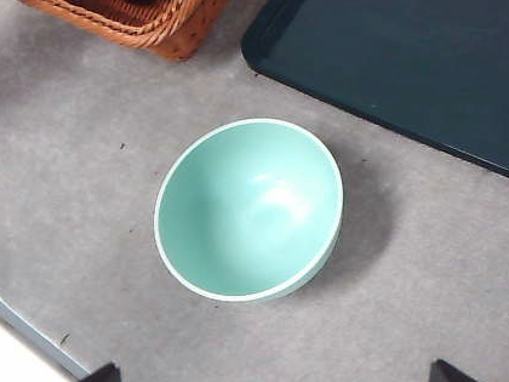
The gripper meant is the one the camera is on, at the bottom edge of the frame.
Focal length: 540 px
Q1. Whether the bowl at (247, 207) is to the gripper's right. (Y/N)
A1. N

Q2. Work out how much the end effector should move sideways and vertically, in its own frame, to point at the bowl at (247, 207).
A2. Shift 20 mm left and 41 mm down.

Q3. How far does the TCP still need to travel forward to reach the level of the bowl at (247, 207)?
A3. 267 mm more.

